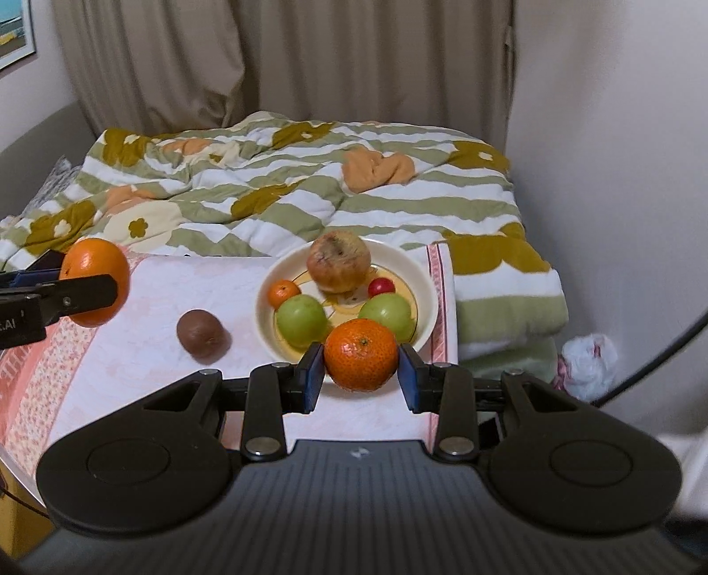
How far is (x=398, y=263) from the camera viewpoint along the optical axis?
1.313 feet

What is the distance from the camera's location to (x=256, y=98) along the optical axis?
1.299 m

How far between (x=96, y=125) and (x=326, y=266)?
183.4 centimetres

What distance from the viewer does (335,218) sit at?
2.714 feet

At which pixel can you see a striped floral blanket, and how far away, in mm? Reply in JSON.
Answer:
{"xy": [309, 194], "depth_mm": 809}

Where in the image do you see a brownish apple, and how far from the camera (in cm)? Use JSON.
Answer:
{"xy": [339, 261], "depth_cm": 35.1}

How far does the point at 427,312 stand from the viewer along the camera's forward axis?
1.124 feet

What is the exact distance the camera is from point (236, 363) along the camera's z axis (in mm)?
333

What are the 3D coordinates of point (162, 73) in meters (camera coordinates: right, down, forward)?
(-0.882, -0.904, 1.088)

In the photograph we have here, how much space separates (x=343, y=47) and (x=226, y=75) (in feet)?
1.631

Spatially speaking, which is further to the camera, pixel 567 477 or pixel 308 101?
pixel 308 101

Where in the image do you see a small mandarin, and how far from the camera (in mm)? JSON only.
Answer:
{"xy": [283, 293], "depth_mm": 357}

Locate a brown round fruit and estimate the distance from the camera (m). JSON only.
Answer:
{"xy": [202, 338], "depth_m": 0.319}

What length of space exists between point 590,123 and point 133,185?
1.388 meters

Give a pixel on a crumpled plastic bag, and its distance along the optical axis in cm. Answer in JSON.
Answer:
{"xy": [588, 361], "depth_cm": 57.3}

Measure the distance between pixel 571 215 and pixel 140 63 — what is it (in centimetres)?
179.5

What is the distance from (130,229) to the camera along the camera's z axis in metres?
0.787

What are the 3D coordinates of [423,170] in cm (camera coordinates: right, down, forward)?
(19.4, -30.8, 93.8)

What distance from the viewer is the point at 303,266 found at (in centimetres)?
41.2

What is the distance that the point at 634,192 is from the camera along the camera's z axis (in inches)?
18.79

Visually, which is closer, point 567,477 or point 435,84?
point 567,477

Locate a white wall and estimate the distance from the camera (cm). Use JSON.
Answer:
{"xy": [620, 132], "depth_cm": 49.0}

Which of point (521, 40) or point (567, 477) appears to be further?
point (521, 40)
